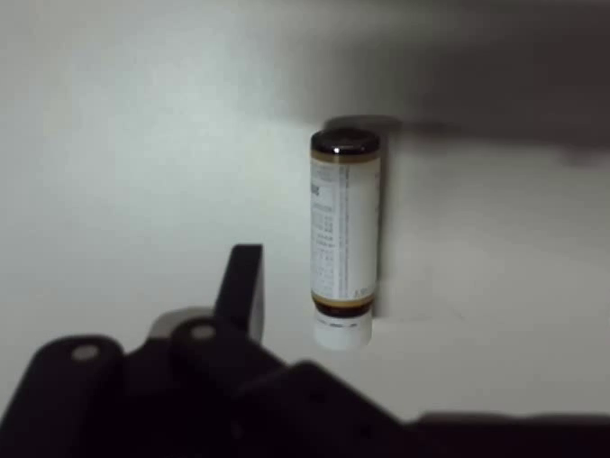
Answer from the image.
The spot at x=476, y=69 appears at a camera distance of 0.223 m.
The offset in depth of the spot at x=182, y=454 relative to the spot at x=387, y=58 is -0.106 m.
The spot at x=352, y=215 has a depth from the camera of 0.230 m.
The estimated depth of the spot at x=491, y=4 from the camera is 0.215 m.
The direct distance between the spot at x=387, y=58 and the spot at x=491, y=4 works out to 0.038 m.
